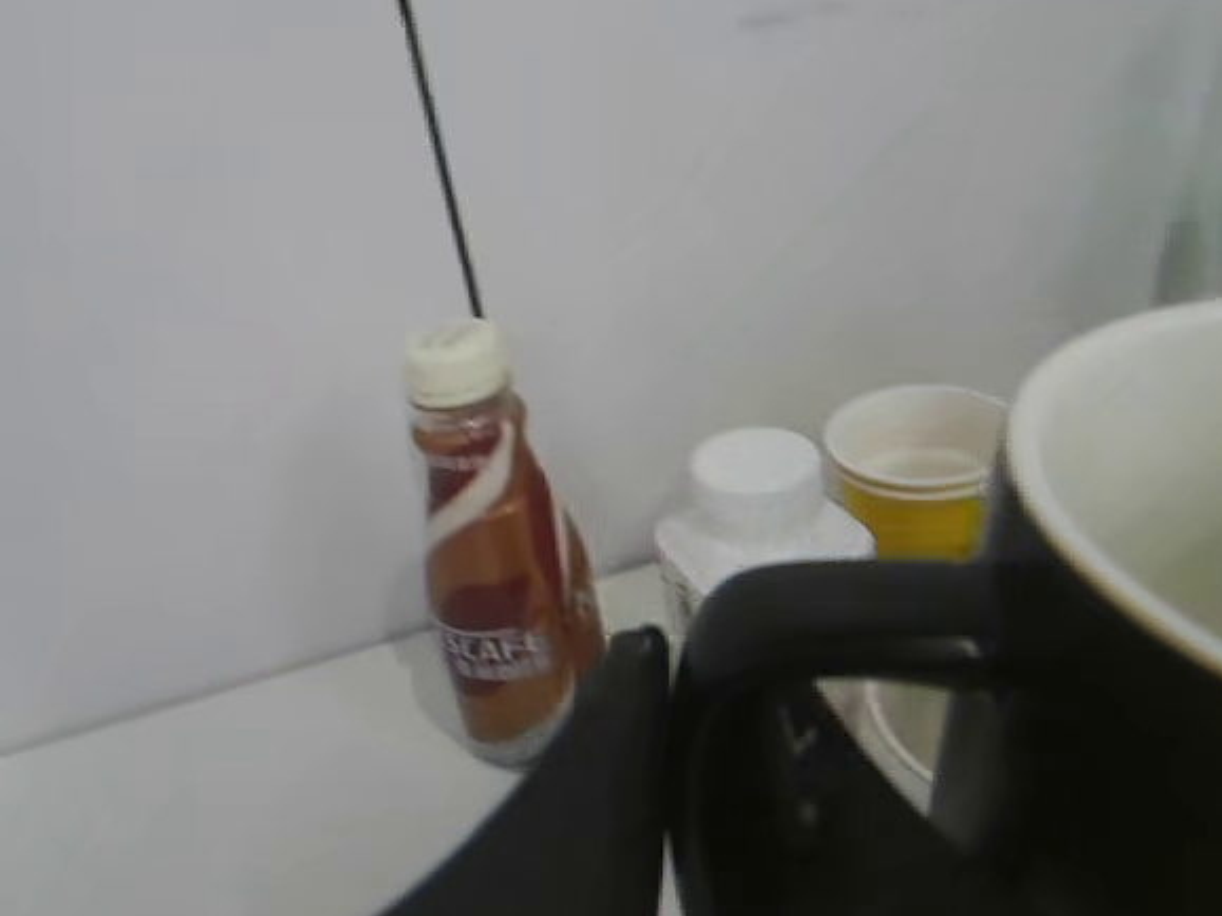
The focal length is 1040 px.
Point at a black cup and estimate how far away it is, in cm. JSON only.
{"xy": [1142, 640], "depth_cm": 7.4}
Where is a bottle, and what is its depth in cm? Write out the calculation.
Pixel: (509, 570)
Edges: (426, 560), (572, 524)
Size in the image = √((572 − 426)² + (560 − 524)²) = 150 px
Real size ≈ 5.0 cm
Depth = focal length × real size / size in the image = 1040 × 5.0 / 150 = 34.7 cm
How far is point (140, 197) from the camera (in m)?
0.357
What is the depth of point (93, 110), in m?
0.343
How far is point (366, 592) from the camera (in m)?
0.441
